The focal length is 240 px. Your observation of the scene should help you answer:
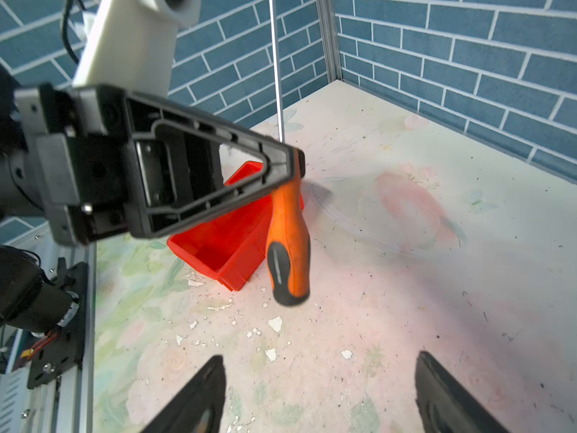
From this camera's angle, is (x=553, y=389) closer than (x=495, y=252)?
Yes

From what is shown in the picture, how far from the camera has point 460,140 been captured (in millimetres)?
437

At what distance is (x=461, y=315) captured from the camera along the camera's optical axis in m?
0.264

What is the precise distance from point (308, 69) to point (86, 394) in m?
0.759

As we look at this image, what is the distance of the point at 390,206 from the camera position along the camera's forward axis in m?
0.392

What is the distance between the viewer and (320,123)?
2.015 feet

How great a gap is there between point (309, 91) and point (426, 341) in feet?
2.168

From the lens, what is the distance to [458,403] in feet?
0.208

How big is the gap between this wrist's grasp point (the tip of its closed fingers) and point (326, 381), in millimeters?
215

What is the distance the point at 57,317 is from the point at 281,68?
0.654 metres

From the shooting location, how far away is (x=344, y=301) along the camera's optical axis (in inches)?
12.47

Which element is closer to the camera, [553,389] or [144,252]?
[553,389]

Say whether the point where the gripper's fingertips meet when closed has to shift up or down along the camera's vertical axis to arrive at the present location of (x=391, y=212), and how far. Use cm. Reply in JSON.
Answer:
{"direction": "up", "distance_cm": 5.9}

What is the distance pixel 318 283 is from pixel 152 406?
248 millimetres

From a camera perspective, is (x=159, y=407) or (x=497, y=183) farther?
(x=497, y=183)

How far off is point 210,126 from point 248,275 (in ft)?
0.925

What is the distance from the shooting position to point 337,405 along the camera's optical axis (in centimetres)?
25.0

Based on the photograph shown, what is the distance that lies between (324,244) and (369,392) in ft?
0.634

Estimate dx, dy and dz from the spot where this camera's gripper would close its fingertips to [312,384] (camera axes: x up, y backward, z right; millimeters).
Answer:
(-125, -176, 18)

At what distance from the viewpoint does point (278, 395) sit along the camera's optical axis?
0.273 m

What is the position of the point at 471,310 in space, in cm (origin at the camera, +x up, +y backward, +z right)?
(-10.5, -26.3, 21.7)

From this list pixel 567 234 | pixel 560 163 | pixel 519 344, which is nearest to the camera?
pixel 519 344

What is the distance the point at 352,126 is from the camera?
1.867 feet

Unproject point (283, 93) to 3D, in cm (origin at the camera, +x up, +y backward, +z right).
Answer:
(31.8, -69.0, -0.8)

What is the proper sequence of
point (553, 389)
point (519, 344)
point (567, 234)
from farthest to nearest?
point (567, 234), point (519, 344), point (553, 389)

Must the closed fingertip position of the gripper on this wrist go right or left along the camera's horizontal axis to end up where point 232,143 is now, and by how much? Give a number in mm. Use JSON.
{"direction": "left", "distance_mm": 37}

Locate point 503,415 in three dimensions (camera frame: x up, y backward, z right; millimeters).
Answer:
(-177, -203, 204)
